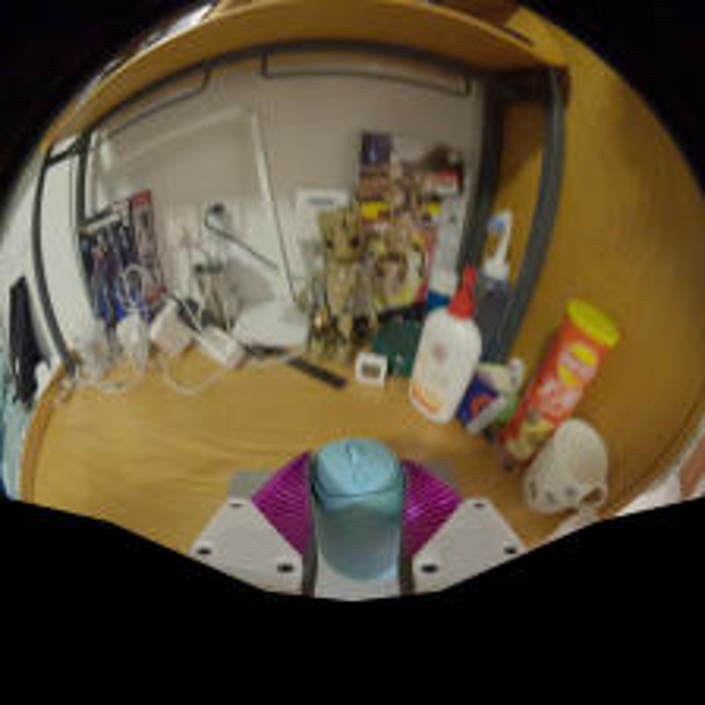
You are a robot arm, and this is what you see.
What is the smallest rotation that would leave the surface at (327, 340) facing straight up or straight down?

around 55°

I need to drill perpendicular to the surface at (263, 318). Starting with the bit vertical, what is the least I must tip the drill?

around 3°

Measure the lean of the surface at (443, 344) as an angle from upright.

around 4°

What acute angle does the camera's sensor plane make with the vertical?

around 38°

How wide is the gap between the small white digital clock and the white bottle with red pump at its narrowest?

around 1.6 in

